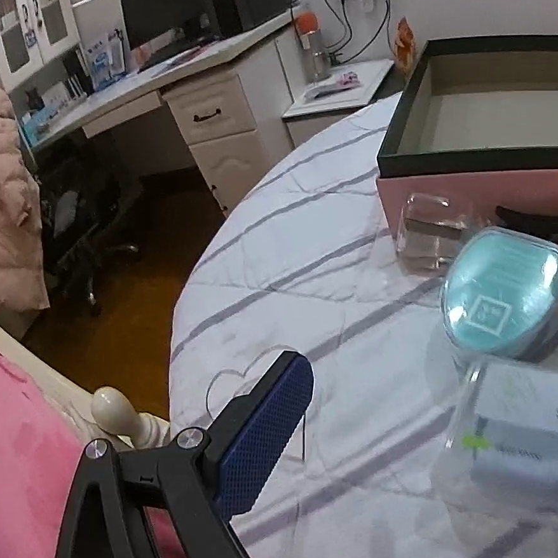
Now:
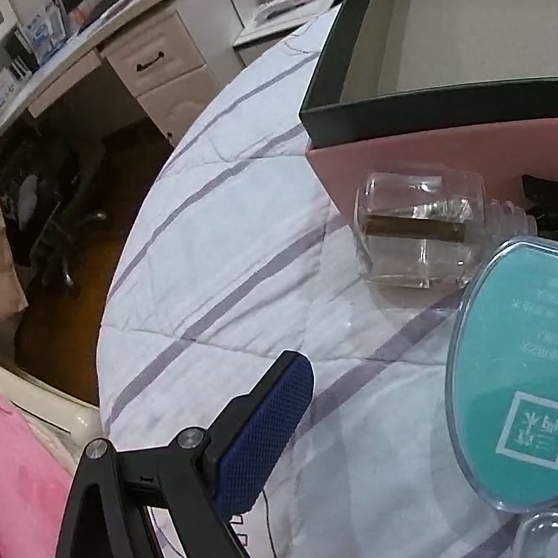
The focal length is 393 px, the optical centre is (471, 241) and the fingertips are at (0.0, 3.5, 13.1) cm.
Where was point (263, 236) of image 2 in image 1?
[332, 236]
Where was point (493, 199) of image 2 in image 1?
[478, 216]
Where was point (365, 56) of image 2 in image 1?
[411, 133]
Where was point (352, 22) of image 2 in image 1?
[405, 108]
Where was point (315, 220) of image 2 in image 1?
[370, 229]
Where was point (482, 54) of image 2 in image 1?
[487, 137]
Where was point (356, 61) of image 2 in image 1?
[407, 135]
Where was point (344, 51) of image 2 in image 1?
[400, 125]
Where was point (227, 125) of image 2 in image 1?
[307, 169]
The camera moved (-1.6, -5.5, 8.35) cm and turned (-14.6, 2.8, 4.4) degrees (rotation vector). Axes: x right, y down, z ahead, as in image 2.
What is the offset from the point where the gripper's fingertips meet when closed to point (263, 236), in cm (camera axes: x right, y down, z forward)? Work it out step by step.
Same point in image 1: (332, 236)
Lens distortion: large, but it has little effect on this depth
Without the rotation = (332, 236) rotated by (14.6, -2.8, -4.4) degrees = (301, 145)
Parallax in y = 145 - 236 = -91 px
Pixels from centre = 145 - 241 = -96 px
Depth = (focal length · move down - pixels from centre · move ahead) / parallax = (393 · (-5.5) - (-96) · 8.35) / (-91) = (-2161.5 - (-801.6)) / (-91) = -1359.9 / (-91) = 14.9 cm
Right of the camera ≈ -8.7 cm
Down from the camera ≈ -0.2 cm
Offset = (right, down, depth) - fingertips = (-8.7, -0.2, 14.9) - (0.0, 3.5, 13.1) = (-8.7, -3.7, 1.8) cm
Is that point where the fingertips would close? no
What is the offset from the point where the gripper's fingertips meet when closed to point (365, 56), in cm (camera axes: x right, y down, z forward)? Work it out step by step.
Same point in image 1: (411, 133)
Lens distortion: too large to triangulate
Estimated depth ≈ 16.5 cm
Right of the camera ≈ -5.0 cm
Down from the camera ≈ -8.7 cm
Offset = (right, down, depth) - fingertips = (-5.0, -8.7, 16.5) - (0.0, 3.5, 13.1) = (-5.0, -12.2, 3.4) cm
Is that point where the fingertips would close? no
